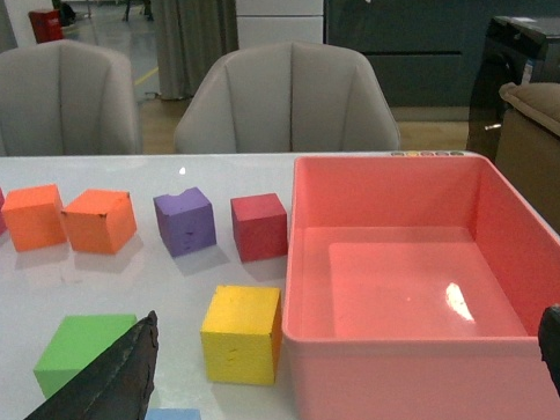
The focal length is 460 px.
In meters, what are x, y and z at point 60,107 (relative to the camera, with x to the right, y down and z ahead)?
(-0.512, -0.241, 1.091)

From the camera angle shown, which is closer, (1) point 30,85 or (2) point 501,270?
(2) point 501,270

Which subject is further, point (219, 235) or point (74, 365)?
point (219, 235)

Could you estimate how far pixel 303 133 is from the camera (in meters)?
1.07

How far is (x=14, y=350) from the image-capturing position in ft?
1.49

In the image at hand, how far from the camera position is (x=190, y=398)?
0.40 meters

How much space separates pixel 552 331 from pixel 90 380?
90 mm

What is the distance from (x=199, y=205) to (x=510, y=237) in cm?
36.2

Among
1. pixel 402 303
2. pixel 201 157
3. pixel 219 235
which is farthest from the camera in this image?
pixel 201 157

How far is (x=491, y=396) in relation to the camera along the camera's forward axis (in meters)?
0.33

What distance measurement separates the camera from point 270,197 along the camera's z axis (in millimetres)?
590

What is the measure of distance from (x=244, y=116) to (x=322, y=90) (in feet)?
0.61

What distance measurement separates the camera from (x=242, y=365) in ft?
1.29

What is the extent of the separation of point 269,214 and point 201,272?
0.11 meters

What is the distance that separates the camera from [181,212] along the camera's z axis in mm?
562

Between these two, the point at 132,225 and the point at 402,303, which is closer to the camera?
the point at 402,303

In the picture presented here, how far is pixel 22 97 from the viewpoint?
1.08 meters

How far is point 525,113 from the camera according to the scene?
5.052ft

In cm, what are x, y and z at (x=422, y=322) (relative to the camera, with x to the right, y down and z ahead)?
(14.7, 11.5, 46.6)

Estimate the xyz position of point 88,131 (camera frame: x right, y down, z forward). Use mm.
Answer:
(-441, -181, 1075)

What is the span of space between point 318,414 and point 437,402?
0.299 ft

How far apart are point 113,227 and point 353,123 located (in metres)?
0.61

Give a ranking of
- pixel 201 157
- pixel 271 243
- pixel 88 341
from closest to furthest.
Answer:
pixel 88 341 → pixel 271 243 → pixel 201 157
